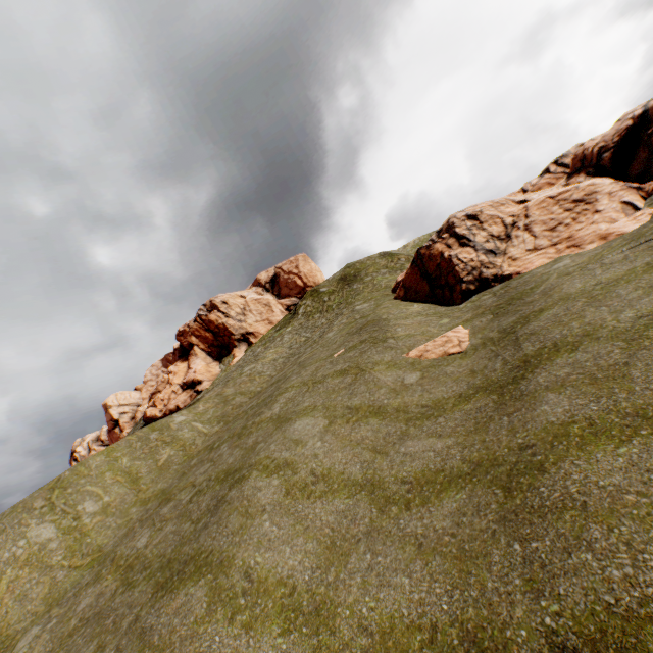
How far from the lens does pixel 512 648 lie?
4.12 metres

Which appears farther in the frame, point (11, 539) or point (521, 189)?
point (521, 189)

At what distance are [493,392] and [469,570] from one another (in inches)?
198

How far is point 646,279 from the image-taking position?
9156 mm

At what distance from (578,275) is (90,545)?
23392 millimetres

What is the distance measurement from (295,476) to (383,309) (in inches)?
658

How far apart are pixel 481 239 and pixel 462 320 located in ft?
27.4

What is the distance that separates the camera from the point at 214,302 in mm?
52750

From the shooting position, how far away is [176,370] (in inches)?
1949

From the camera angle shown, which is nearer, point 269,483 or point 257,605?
point 257,605

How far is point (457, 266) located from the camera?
20688 mm

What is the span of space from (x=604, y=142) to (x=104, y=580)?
33.0 meters

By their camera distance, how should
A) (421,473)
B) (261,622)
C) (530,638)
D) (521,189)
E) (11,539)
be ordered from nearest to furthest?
(530,638) → (261,622) → (421,473) → (11,539) → (521,189)

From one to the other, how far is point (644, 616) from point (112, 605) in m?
12.9

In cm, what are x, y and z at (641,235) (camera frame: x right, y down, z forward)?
(1152, -334, 1195)

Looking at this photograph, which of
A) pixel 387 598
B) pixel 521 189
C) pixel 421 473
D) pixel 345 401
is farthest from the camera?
pixel 521 189

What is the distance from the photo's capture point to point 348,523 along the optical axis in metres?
7.91

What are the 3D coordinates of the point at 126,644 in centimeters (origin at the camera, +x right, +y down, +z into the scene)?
(-473, 749, 770)

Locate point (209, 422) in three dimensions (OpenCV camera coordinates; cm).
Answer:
(-860, 710, 2405)

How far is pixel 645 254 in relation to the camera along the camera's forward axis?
415 inches

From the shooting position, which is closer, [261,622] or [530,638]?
[530,638]

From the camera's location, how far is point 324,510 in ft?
28.3

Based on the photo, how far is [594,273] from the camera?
11.4m
